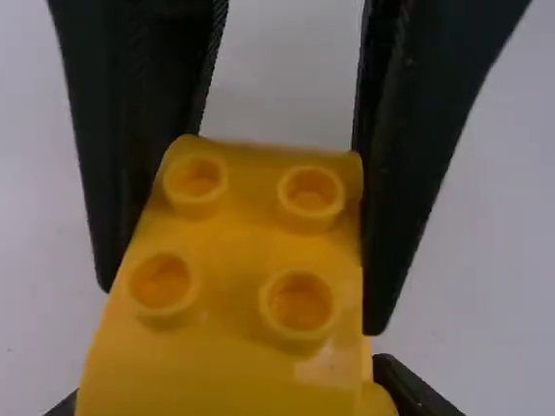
to get to the yellow block, which way does the gripper go and how far on each axis
Left: 0.1 inches, up: 1.5 inches and back: 1.3 inches.
